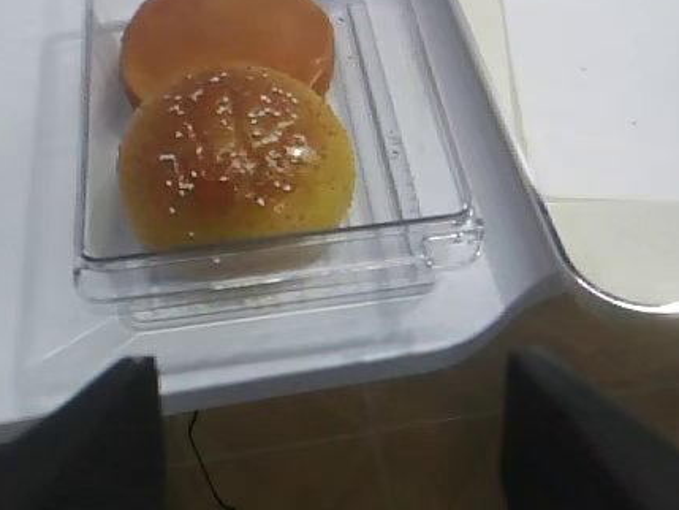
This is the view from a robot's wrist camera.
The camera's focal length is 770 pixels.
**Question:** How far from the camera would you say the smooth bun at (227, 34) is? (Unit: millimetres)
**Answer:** 346mm.

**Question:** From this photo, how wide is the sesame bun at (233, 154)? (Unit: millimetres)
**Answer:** 86mm.

